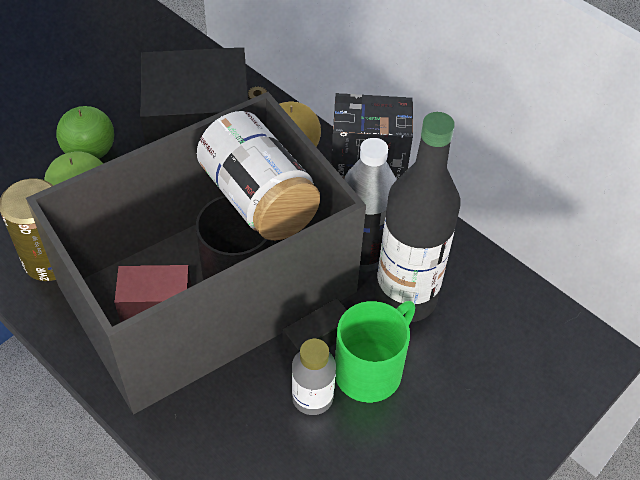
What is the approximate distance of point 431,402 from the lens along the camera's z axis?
3.343 ft

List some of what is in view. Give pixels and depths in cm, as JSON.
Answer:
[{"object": "block", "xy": [148, 287], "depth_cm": 104.3}, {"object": "jar", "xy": [258, 175], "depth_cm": 94.8}]

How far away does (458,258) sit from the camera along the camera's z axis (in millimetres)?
1137

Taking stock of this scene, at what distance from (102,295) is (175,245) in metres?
0.110

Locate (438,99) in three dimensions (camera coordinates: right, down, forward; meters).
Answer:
(0.205, -0.243, 1.572)

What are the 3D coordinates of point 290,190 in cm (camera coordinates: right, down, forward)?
(-3.0, -5.1, 93.8)

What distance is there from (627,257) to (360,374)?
2.236 ft

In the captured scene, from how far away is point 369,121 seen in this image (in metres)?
1.059

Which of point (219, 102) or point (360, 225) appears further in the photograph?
point (219, 102)

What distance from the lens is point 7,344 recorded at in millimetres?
2092

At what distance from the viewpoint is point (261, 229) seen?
954 millimetres

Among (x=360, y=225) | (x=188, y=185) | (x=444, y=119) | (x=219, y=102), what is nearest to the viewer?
(x=444, y=119)

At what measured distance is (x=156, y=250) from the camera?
1129mm

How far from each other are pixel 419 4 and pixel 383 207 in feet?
1.857

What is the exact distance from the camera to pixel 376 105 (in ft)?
3.525

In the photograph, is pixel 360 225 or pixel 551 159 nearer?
pixel 360 225

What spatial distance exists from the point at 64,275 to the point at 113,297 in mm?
123

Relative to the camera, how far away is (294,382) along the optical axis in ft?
3.180
